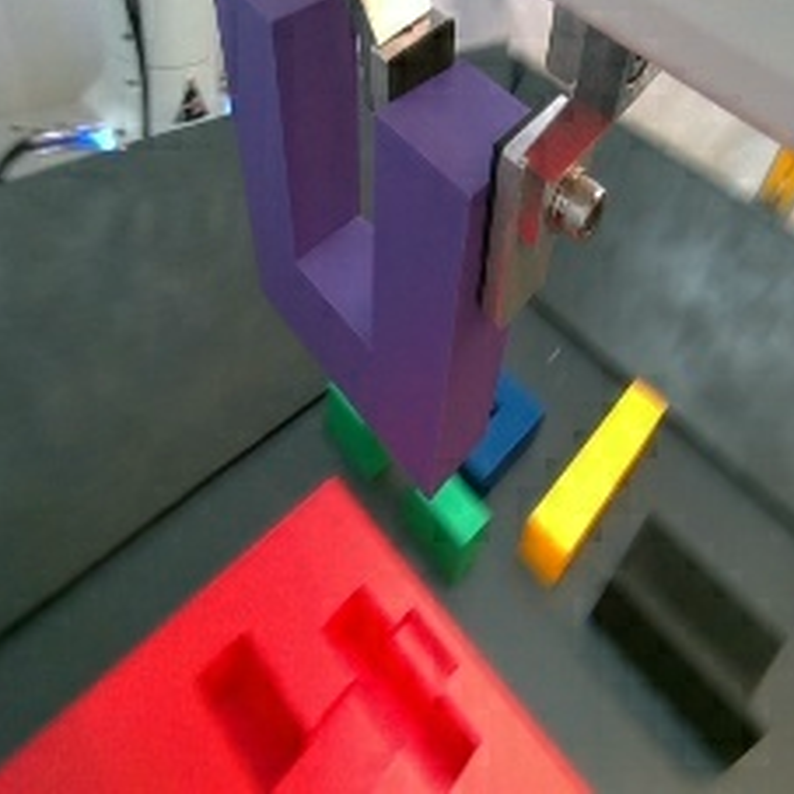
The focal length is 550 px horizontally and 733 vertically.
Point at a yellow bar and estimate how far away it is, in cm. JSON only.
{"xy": [564, 515], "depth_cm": 45.1}
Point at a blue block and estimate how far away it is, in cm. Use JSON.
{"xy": [515, 417], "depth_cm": 51.8}
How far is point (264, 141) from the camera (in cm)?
17.3
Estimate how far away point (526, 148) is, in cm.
11.1
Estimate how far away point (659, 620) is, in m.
0.397
